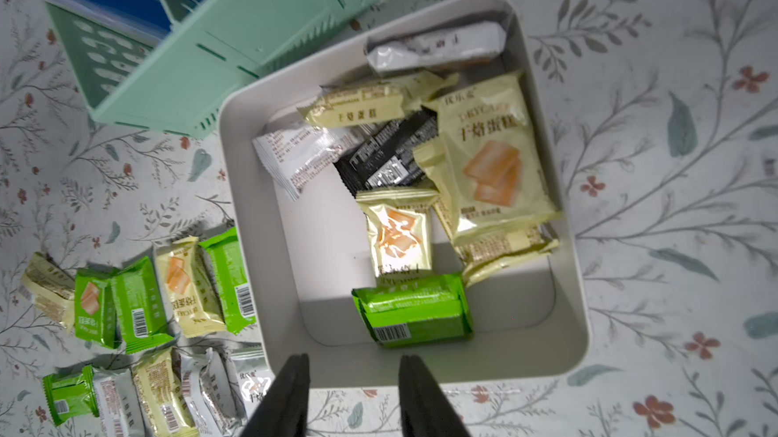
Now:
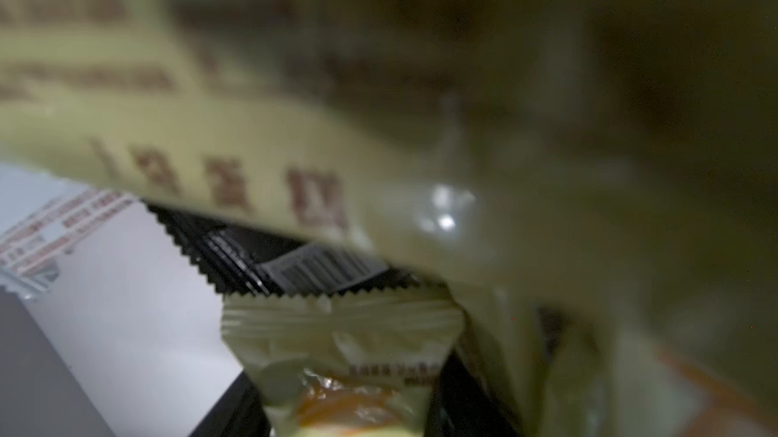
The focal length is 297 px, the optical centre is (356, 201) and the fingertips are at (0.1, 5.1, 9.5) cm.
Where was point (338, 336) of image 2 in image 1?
[394, 198]
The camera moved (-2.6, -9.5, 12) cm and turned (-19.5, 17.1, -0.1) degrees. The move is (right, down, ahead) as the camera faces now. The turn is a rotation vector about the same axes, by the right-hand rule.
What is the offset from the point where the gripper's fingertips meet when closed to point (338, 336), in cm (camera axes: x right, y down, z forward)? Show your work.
Same point in image 1: (394, 198)
Lens distortion: small
With the camera's turn undone = (394, 198) rotated by (19.5, -17.1, 0.1) degrees = (303, 91)
Shift in y = 91 - 336 = -245 px
Pixels from centre = 91 - 201 = -110 px
Depth = (focal length * move down - pixels from centre * move ahead) / shift = (297 * (-9.5) - (-110) * 12) / (-245) = (-2821.5 - (-1320)) / (-245) = -1501.5 / (-245) = 6.1 cm
Right of the camera ≈ -0.4 cm
Down from the camera ≈ 2.6 cm
Offset = (right, down, depth) - fingertips = (-0.4, 2.6, 6.1) - (0.1, 5.1, 9.5) = (-0.5, -2.5, -3.4) cm
Between the fingers? no
